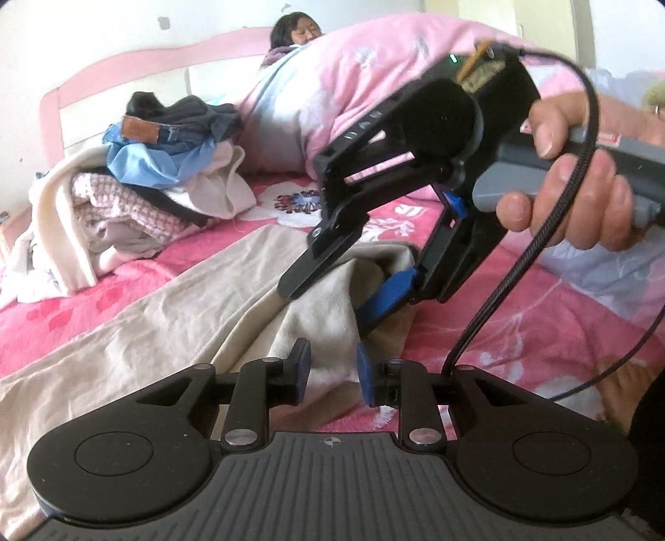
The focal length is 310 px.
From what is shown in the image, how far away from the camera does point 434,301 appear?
275 mm

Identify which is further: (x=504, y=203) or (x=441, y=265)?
(x=441, y=265)

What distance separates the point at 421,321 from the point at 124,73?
1546 mm

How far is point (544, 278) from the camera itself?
11.86 inches

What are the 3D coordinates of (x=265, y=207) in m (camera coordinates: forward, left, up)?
(0.531, 0.117, 0.114)

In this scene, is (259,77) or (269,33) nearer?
(259,77)

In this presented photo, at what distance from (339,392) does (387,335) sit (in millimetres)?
60

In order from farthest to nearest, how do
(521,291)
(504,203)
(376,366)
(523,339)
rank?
(521,291)
(523,339)
(504,203)
(376,366)

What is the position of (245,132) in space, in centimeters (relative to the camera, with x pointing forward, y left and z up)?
(62.1, 19.0, 30.9)

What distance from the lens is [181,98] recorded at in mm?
1117

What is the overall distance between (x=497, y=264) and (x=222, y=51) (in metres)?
1.47

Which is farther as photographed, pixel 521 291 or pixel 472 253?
pixel 521 291

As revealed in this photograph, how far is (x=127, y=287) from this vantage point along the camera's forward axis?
34.7 centimetres

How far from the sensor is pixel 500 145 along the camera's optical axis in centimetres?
14.0

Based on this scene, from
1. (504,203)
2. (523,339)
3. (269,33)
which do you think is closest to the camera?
(504,203)

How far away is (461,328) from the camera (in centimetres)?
24.4

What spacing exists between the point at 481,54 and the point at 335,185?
11.6cm

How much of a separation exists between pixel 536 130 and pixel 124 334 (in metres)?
0.34

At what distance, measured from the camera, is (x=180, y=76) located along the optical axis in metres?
1.08

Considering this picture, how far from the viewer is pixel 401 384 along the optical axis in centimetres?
8.5

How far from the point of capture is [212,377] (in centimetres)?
8.6

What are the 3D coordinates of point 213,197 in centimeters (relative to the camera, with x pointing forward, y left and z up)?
(46.8, 19.1, 12.1)

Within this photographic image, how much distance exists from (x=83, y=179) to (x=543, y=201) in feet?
1.78
